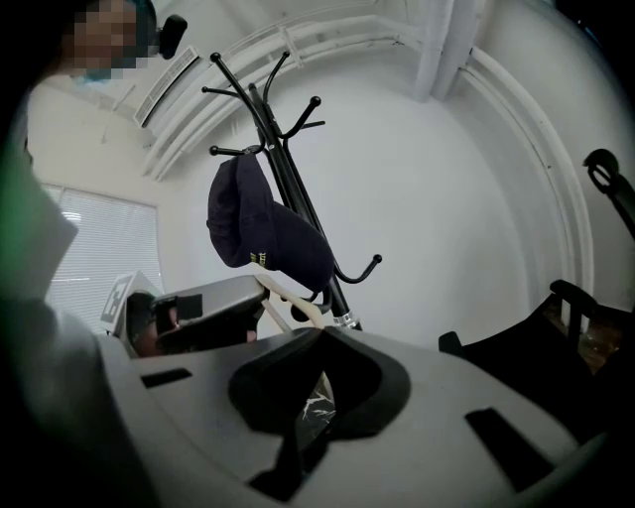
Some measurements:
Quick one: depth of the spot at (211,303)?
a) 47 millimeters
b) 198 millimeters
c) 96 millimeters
c
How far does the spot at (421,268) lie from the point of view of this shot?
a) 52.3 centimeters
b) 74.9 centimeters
b
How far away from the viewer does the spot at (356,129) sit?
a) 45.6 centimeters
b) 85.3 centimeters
b
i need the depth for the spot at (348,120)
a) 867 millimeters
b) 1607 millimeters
a
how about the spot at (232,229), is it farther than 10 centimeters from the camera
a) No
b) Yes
b
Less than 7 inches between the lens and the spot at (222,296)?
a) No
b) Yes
b
